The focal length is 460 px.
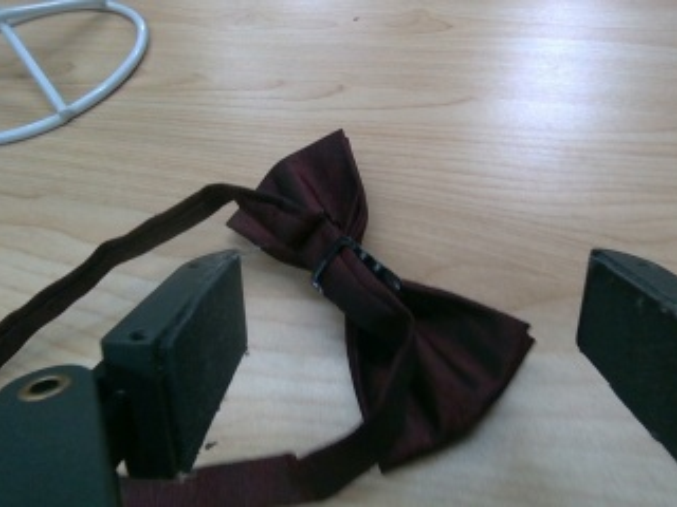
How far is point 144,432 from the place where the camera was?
70 mm

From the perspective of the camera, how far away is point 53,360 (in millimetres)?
172

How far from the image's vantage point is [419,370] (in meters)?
0.130

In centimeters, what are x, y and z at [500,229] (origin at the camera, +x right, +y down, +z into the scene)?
(6.2, -0.9, 17.2)

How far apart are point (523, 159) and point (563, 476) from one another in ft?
0.404

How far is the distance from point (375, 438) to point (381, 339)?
28mm

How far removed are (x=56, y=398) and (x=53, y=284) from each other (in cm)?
14.4

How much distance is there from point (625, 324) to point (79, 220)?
0.212m

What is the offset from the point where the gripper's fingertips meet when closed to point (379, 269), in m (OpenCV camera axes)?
(-0.005, -0.002, 0.029)

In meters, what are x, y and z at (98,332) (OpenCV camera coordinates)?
(-0.088, 0.029, 0.176)

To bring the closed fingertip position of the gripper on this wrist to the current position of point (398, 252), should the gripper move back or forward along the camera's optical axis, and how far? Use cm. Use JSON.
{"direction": "forward", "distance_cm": 6.3}

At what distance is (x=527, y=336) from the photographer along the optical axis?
0.142m

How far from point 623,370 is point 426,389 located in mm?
58

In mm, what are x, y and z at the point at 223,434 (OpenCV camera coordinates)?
(-36, 57, 147)

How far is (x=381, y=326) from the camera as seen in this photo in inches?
5.22

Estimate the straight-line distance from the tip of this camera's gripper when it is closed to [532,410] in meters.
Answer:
0.063

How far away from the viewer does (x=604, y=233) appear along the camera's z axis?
0.164 m

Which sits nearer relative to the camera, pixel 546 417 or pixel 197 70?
pixel 546 417

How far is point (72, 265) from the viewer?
0.643ft

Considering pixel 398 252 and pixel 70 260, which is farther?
pixel 70 260

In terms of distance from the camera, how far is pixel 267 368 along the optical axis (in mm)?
157

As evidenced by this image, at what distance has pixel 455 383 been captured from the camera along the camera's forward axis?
13.6cm

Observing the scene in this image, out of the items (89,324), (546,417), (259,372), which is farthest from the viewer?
(89,324)

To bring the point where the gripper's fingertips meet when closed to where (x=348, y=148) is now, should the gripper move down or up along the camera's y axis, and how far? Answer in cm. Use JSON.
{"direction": "up", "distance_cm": 4.7}

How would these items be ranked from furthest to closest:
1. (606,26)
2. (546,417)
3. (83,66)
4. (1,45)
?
(1,45) > (83,66) > (606,26) > (546,417)

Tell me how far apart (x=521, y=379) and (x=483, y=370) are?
14 mm

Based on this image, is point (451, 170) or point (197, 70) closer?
point (451, 170)
